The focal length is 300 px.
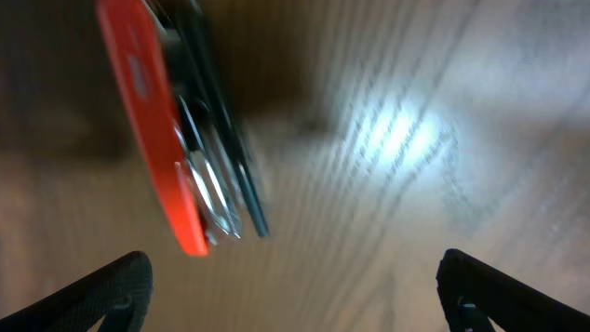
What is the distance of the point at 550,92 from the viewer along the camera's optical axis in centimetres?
13.3

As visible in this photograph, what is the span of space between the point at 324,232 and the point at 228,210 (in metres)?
0.05

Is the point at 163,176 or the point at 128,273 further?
the point at 163,176

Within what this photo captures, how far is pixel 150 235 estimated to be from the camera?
0.15 m

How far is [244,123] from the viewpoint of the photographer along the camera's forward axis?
4.98 inches

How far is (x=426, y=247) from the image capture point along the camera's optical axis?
0.17m

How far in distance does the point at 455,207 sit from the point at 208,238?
0.12 meters

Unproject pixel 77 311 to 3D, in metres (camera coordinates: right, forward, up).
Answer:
(-0.048, 0.065, -0.032)

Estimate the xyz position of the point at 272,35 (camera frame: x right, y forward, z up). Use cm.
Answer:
(-0.9, 11.2, 4.9)

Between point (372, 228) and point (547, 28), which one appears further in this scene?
point (372, 228)

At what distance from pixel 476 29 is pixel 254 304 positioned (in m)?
0.17

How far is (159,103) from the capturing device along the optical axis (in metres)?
0.10

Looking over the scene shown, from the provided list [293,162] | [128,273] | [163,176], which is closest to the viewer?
[128,273]

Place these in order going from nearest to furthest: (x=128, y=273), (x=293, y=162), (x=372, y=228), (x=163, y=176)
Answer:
(x=128, y=273)
(x=163, y=176)
(x=293, y=162)
(x=372, y=228)

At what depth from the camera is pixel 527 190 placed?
15.6 cm

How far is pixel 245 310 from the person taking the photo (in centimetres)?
17.7

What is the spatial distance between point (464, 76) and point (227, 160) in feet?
0.34

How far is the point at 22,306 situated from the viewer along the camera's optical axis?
0.16m

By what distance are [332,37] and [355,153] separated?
51mm

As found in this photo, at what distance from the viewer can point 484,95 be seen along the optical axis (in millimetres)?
130

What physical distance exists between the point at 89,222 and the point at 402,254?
0.16 meters

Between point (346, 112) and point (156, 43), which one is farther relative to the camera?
point (346, 112)

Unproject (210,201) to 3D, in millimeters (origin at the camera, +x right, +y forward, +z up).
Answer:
(-35, 126, -15)
